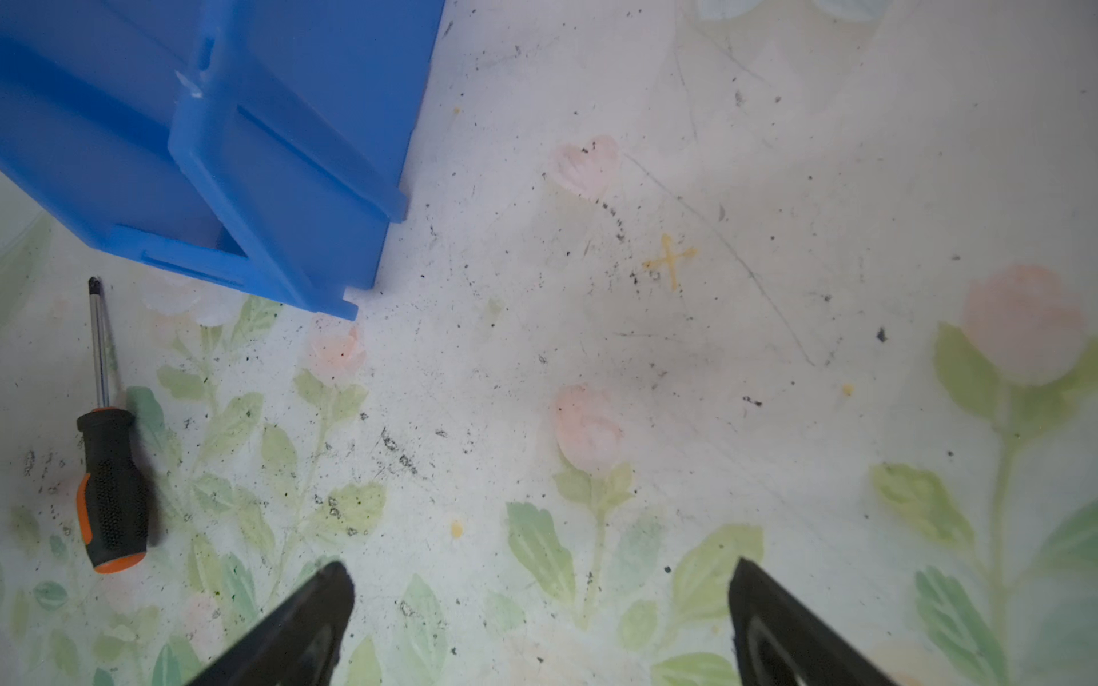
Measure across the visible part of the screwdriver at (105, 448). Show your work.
True size ≈ 20.2 cm
Edge pixels: (89, 279), (118, 571)
Size in pixels = sqrt((118 - 89)^2 + (571 - 279)^2) = 293 px
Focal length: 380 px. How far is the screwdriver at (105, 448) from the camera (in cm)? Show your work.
Depth = focal length * true size / size in pixels = 380 * 20.2 / 293 = 26.2 cm
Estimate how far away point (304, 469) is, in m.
0.24
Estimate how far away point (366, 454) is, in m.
0.23
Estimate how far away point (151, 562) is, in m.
0.26
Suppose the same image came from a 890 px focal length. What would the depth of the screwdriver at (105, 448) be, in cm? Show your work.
Depth = focal length * true size / size in pixels = 890 * 20.2 / 293 = 61.4 cm
